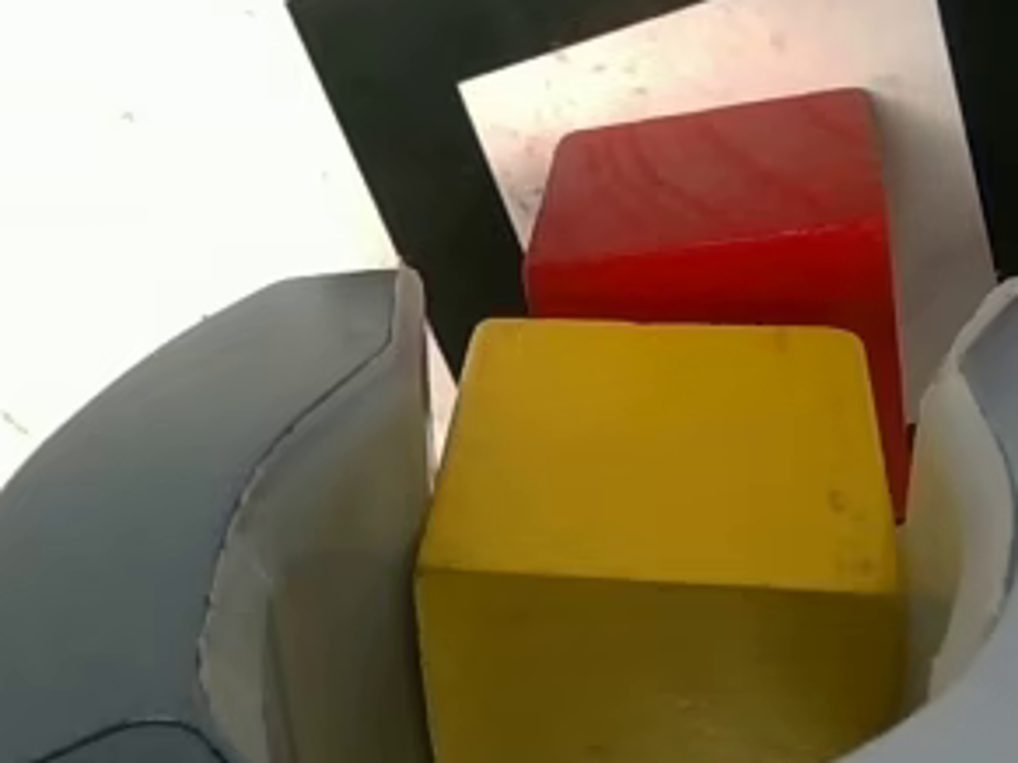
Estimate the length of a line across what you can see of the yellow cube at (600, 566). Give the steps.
Actual size ≈ 3.8 cm
Edges: (418, 580), (893, 544)
Size in the image = √((893 − 418)² + (580 − 544)²) = 476 px
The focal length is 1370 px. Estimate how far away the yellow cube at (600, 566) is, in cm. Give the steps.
Distance from the camera = focal length × actual size ÷ size in the image = 1370 × 3.8 ÷ 476 = 10.9 cm
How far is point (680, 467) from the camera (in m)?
0.12
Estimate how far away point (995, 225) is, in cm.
18.3
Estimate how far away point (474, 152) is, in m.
0.19
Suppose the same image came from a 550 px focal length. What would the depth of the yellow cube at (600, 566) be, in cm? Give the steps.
Distance from the camera = focal length × actual size ÷ size in the image = 550 × 3.8 ÷ 476 = 4.4 cm
